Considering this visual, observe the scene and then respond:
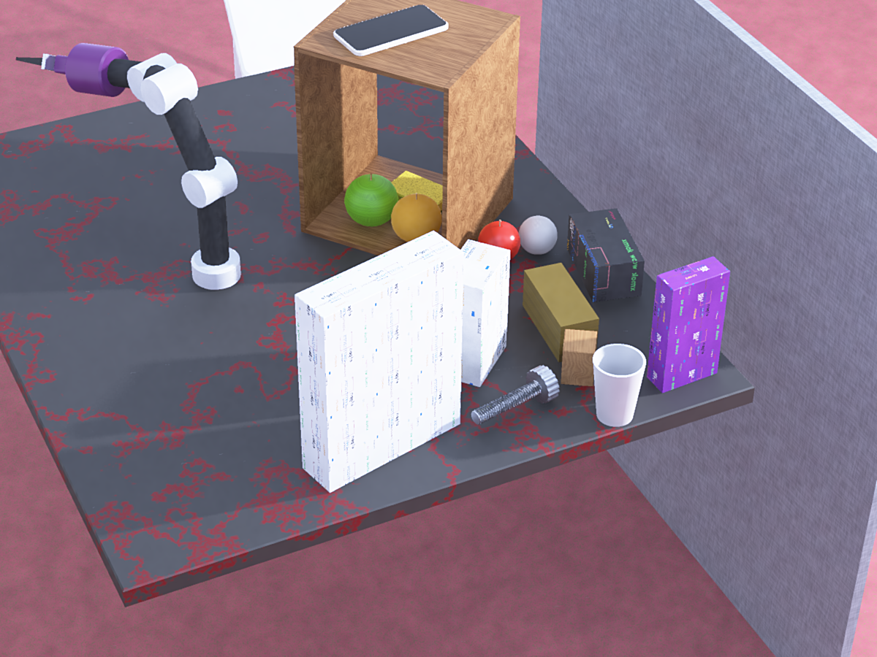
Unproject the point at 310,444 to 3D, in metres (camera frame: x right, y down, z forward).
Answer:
(-0.159, 0.146, 2.413)

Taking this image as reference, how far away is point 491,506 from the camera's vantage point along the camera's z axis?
3551mm

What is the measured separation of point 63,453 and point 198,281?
381 mm

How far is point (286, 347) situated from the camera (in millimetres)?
2651

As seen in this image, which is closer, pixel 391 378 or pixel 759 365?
pixel 391 378

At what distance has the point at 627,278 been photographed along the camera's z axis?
8.941 feet

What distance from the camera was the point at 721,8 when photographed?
16.514 ft

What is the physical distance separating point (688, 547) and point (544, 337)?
93.2cm

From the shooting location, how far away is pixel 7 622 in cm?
331.5

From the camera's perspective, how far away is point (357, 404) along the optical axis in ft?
7.780

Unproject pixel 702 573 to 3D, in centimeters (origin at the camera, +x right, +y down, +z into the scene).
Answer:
(46.9, 43.5, 342.3)

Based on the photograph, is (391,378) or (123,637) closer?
(391,378)

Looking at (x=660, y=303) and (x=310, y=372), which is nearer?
(x=310, y=372)

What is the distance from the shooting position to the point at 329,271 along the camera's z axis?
2791 mm

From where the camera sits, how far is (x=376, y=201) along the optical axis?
9.244ft

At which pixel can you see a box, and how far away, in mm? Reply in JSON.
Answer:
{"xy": [379, 359], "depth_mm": 2355}

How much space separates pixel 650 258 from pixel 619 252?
0.584 meters

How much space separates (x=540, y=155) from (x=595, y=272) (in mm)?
923
